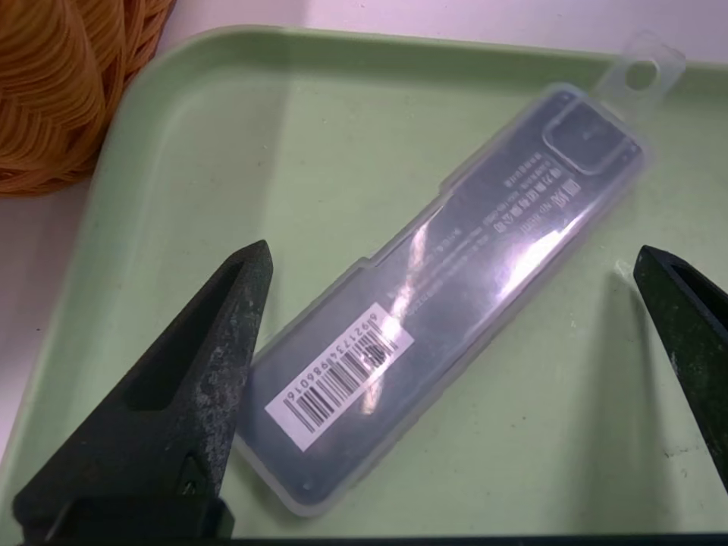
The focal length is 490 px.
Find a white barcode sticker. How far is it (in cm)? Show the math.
Position in the image: (340, 378)
Edge pixels: (284, 429), (397, 321)
Span in the image = sqrt((397 - 284)^2 + (429 - 321)^2) = 156 px
True span: about 3.4 cm
Depth = focal length * true span / span in the image = 490 * 3.4 / 156 = 10.7 cm
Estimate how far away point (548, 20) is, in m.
0.164
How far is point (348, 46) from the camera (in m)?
0.146
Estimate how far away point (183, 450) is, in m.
0.073
